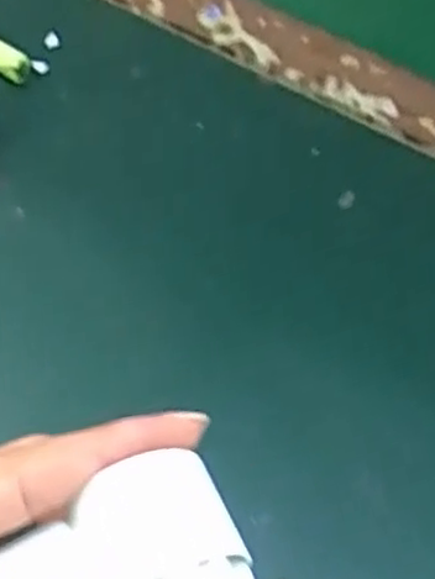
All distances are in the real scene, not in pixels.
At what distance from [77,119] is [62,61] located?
0.123 feet

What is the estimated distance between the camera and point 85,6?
1.623 feet

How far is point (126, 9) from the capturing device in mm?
497

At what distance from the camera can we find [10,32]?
0.476m

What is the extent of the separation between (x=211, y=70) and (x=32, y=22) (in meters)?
0.103

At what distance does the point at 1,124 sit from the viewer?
0.452 meters

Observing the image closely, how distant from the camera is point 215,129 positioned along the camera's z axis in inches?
18.58

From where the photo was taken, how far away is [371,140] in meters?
0.477

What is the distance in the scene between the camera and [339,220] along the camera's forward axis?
0.456 m

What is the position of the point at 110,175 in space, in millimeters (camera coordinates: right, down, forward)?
(-58, -60, 454)

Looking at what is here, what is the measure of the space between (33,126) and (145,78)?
6.6 cm

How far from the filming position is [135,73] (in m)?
0.472

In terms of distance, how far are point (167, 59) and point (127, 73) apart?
2.4cm

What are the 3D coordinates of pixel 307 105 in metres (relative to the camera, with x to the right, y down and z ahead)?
(0.047, -0.098, 0.484)

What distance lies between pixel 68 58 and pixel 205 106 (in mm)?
82

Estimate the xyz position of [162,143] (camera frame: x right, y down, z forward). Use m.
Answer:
(-0.031, -0.077, 0.466)

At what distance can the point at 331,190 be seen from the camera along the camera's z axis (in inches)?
18.12

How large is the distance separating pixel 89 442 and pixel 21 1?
36.0 cm
